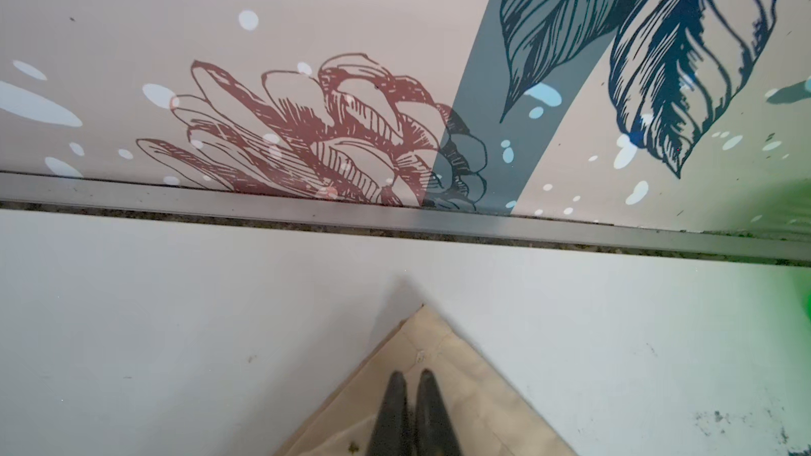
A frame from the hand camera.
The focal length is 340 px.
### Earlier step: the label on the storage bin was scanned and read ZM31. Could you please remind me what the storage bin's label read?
The storage bin's label read ZM31.

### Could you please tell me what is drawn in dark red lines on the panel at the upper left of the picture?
A large flower

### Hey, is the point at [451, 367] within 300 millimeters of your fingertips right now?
Yes

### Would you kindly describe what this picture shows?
A dark two-pronged gripper is over a flat tan item on a white surface, in front of a panel decorated with a flower and leaves, with a bit of green at the right edge.

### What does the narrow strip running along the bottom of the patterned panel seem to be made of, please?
Grey metal, it seems

